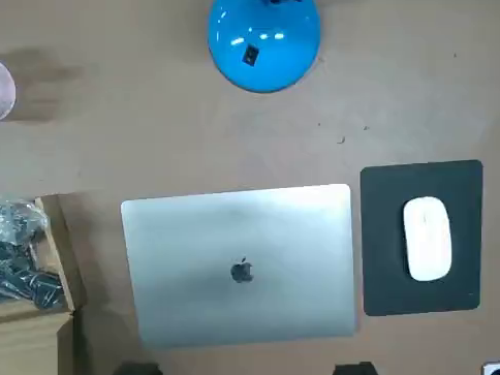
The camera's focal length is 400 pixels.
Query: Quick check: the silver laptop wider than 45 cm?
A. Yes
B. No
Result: B.
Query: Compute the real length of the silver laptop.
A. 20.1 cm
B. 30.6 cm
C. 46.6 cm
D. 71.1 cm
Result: B.
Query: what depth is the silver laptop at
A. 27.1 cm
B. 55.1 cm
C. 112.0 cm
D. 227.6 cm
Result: B.
